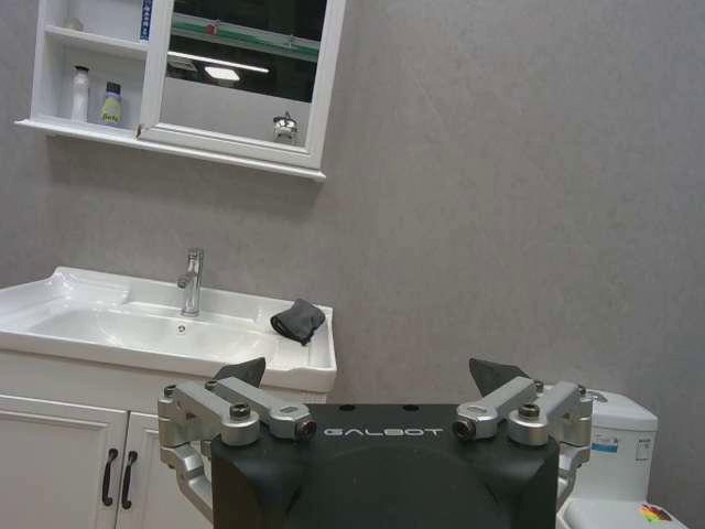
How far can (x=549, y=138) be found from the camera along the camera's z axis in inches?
46.63

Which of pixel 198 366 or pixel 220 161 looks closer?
pixel 198 366

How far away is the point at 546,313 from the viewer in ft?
4.12

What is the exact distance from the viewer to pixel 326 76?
3.468 ft

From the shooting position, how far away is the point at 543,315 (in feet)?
4.12

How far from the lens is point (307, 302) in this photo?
1225 mm

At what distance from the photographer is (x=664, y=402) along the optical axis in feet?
4.30

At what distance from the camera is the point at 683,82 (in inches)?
46.33

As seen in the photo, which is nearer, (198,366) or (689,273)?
(198,366)

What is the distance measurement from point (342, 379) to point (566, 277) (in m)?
0.72

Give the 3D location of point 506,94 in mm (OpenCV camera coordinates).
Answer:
(434, -477, 1163)

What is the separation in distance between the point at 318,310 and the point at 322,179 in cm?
35.3

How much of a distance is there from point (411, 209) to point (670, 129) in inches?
30.25

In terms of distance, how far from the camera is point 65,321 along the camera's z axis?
40.28 inches

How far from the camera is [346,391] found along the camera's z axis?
1.27 meters

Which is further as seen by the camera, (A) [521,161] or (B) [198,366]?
(A) [521,161]

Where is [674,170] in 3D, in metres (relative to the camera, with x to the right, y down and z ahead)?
(0.937, -0.281, 1.210)

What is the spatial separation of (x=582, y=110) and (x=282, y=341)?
3.376 feet

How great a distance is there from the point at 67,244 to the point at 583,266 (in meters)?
1.47

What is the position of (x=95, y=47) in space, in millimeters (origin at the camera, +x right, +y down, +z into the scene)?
(-663, -580, 1111)

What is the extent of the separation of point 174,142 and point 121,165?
0.704 ft
